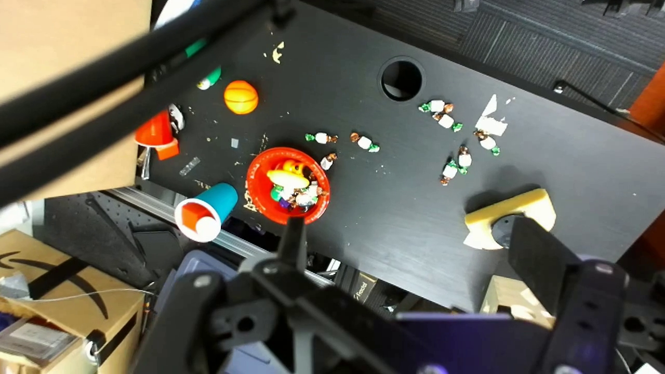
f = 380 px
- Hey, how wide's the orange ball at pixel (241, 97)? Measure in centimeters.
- Somewhere near 6.5 centimeters.
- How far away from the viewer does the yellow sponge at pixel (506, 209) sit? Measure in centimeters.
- Roughly 71.3 centimeters.
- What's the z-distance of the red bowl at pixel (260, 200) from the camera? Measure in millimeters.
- The red bowl at pixel (260, 200) sits about 794 millimeters away.
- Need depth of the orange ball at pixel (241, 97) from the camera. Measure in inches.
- Estimated at 28.4 inches.
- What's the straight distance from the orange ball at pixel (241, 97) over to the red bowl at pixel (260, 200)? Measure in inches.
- They're about 8.3 inches apart.
